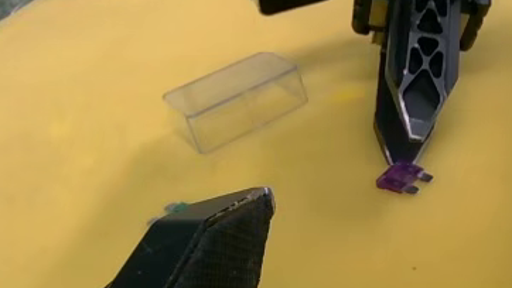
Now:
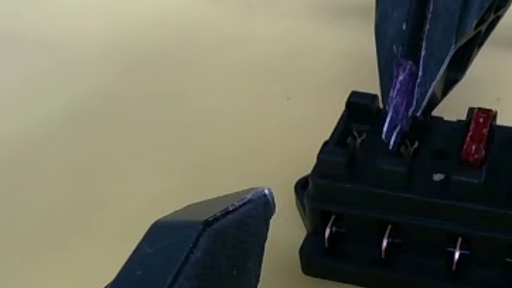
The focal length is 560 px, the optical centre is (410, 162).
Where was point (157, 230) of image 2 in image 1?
on the gripper
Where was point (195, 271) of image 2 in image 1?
on the gripper
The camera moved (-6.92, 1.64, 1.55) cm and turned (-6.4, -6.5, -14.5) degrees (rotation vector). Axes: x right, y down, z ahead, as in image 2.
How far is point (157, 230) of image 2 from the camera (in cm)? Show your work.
Match in image 1: it moves with the camera, so can't triangulate
Depth ≈ 7.5 cm
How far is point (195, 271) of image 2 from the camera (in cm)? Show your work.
Match in image 1: it moves with the camera, so can't triangulate
Depth ≈ 7.0 cm
